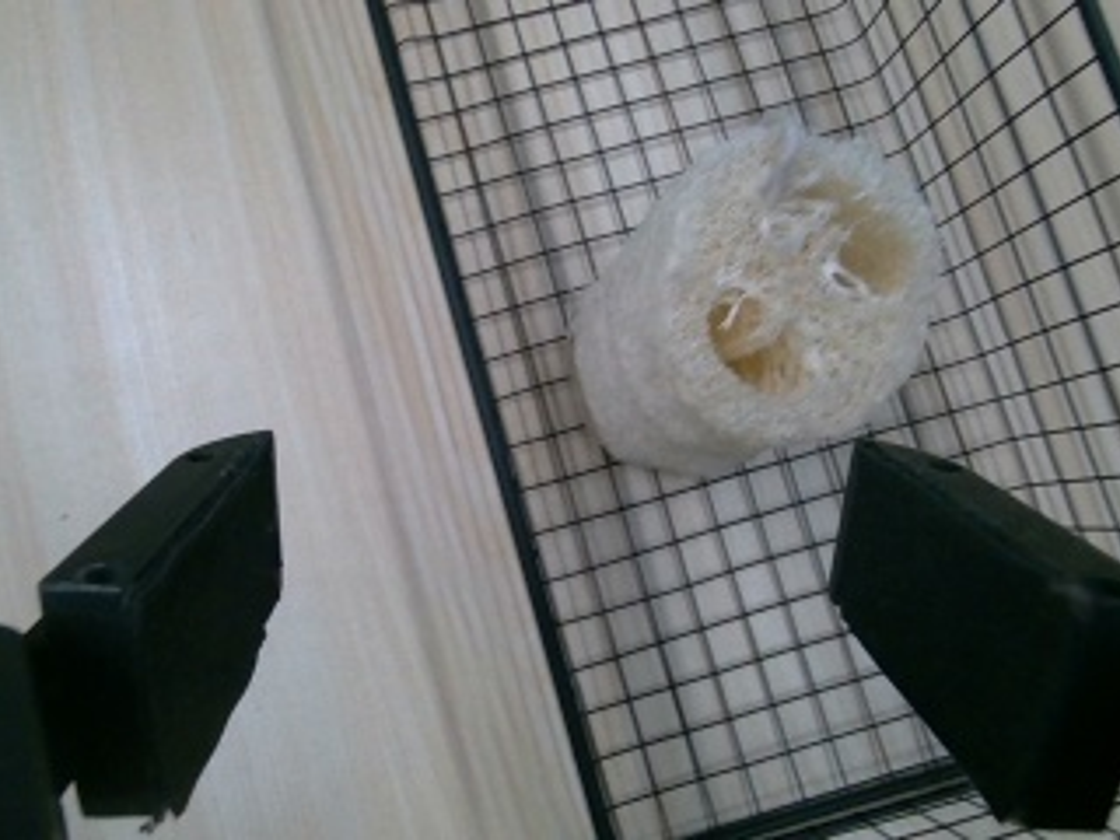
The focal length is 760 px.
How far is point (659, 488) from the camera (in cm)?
22.3
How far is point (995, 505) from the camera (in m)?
0.077
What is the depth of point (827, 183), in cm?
14.5
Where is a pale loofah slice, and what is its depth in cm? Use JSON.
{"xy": [757, 299], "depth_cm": 14.8}
